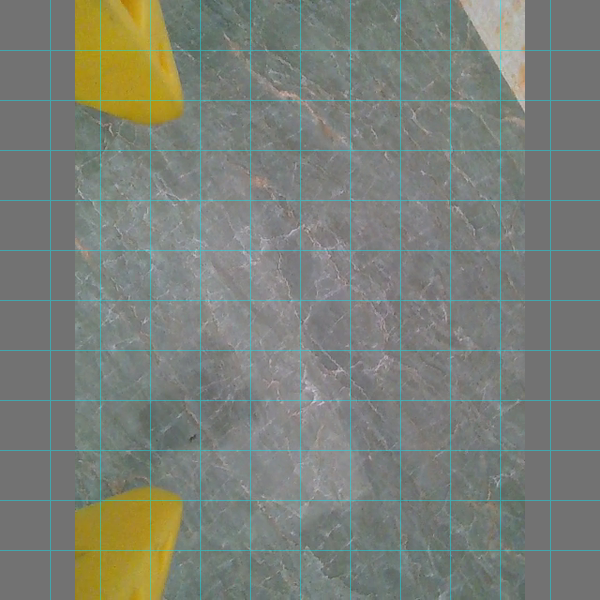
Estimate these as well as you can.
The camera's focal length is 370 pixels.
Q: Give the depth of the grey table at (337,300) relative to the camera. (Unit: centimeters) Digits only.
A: 33.9
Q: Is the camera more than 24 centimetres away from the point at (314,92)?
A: yes
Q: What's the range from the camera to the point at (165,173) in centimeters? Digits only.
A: 34.4
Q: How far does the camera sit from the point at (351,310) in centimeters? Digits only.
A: 33.8
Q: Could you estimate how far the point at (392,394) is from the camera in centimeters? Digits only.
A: 32.4
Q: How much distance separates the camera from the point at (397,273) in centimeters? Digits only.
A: 35.6
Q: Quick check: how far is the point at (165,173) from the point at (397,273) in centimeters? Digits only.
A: 24.0
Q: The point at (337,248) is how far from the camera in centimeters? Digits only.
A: 35.3
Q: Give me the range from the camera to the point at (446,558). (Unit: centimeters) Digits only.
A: 29.6
